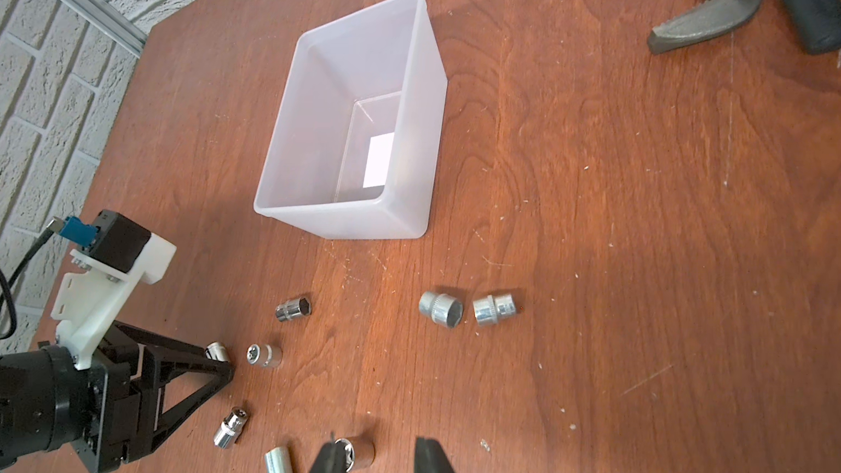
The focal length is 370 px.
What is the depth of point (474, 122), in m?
0.274
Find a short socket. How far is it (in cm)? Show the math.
Pixel: (438, 306)
Endpoints: (420, 300), (461, 316)
Apparent size = √((461 − 420)² + (316 − 300)²) = 44 px
Physical size ≈ 2.7 cm
Depth = focal length × physical size ÷ apparent size = 370 × 2.7 ÷ 44 = 22.7 cm
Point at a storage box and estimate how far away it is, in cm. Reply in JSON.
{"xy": [351, 160], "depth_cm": 32.3}
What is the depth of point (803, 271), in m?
0.164
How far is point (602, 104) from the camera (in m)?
0.231
